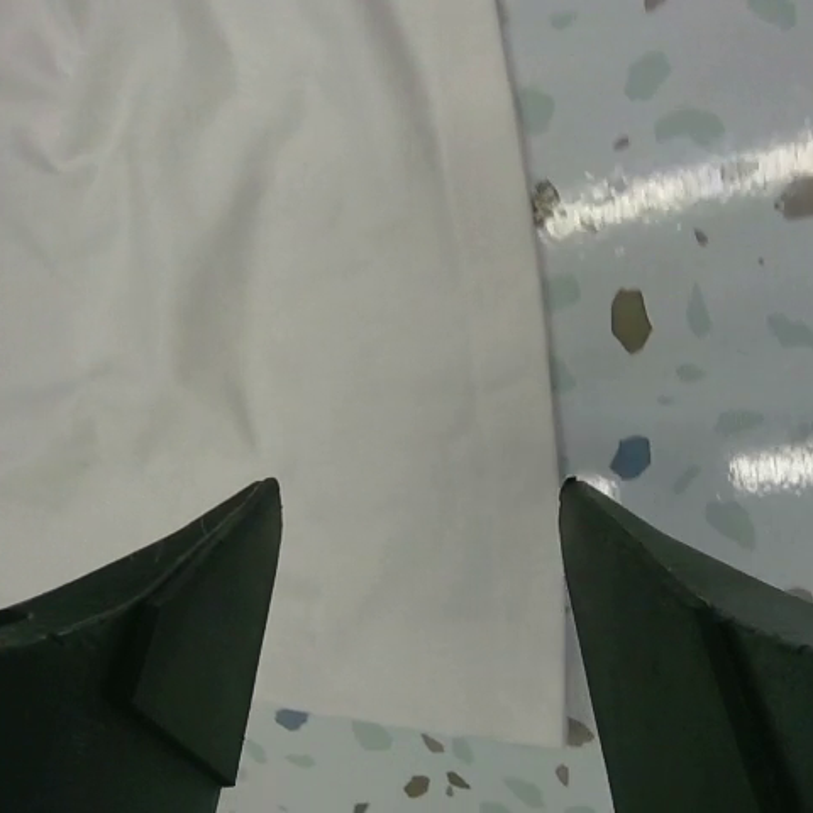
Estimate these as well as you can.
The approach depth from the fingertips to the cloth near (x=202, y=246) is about 5.4 inches.
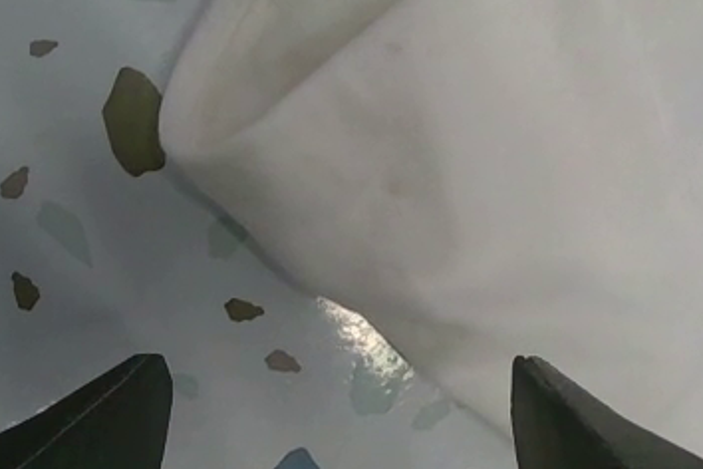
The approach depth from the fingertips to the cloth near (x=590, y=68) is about 3.0 inches.
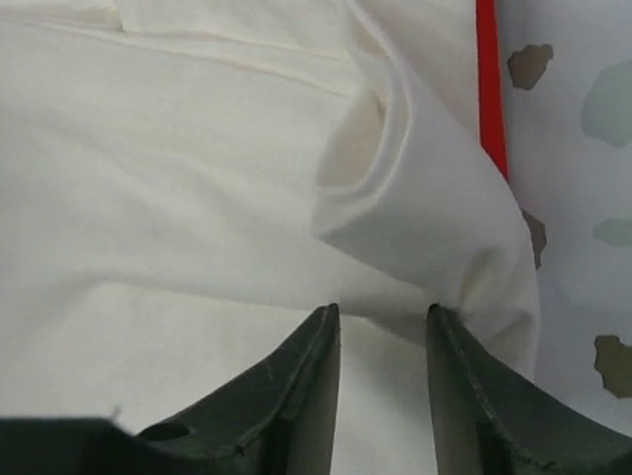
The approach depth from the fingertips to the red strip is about 1.5 inches.
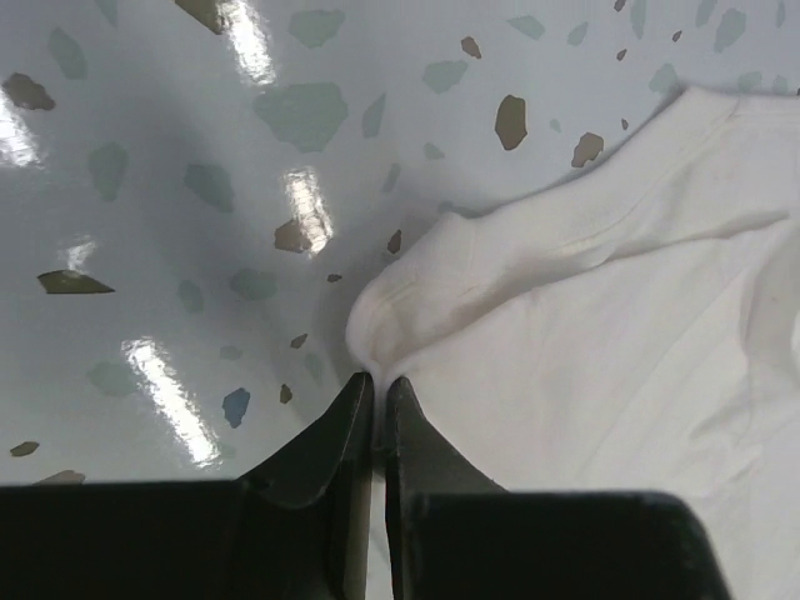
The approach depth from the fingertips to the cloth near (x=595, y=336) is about 2.2 inches.
